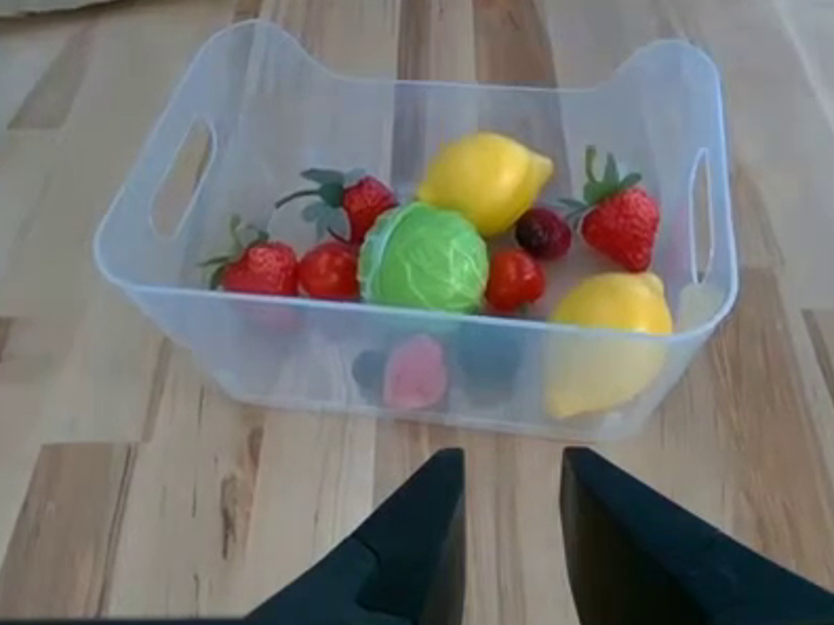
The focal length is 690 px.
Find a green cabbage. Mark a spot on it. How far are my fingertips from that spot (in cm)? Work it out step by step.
Where the fingertips would meet: pixel (521, 478), depth ≈ 10.9 cm
Green cabbage: pixel (426, 257), depth ≈ 25.3 cm
Ahead = object depth - fingertip depth = 25.3 - 10.9 = 14.4 cm
Right of the fingertips ≈ -2.1 cm
Down from the fingertips ≈ -5.6 cm
Straight-line distance = √(ahead² + right² + down²) = √(14.4² + (-2.1)² + (-5.6)²) = 15.6 cm
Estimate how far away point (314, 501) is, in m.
0.250
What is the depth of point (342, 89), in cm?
30.8
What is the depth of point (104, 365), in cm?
28.6
